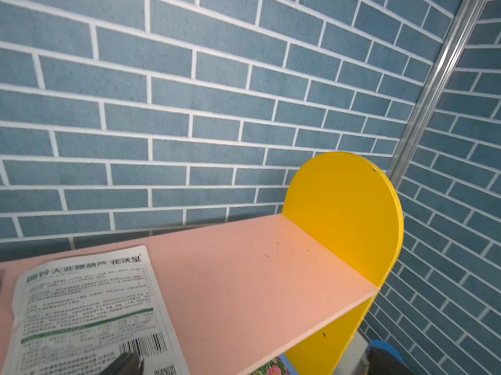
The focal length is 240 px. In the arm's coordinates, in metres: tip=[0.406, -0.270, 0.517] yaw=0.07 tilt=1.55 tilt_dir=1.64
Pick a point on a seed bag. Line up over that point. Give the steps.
Seed bag: pixel (92, 322)
Spot straight below the gripper: below the picture
Offset right in the picture ≈ -0.116 m
Offset up in the picture ≈ 0.077 m
Picture right, in the arm's axes = (cos(yaw), sin(yaw)) = (cos(0.07), sin(0.07)) = (0.998, 0.070)
Picture up, in the arm's axes = (-sin(yaw), cos(yaw)) = (-0.070, 0.998)
Move = offset right * picture right + offset up * picture up = -0.116 * (0.998, 0.070) + 0.077 * (-0.070, 0.998) = (-0.121, 0.069) m
Target = tip + move = (0.406, -0.270) + (-0.121, 0.069) = (0.285, -0.201) m
Length of the move = sqrt((-0.121)^2 + 0.069^2) = 0.139 m
Lined up before moving (within 0.02 m)? 0.139 >= 0.02, so no
